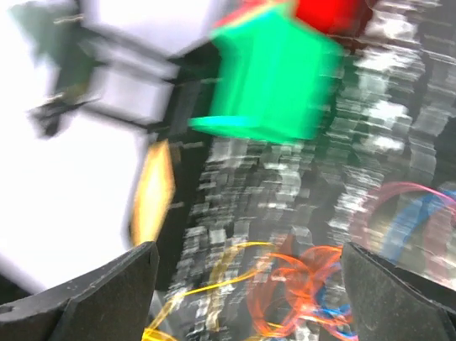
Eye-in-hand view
Input: Am I, at my fingertips, closer than 43 cm to the green bin @ x=279, y=65? Write 1 for yes and 0 for no.
Output: 1
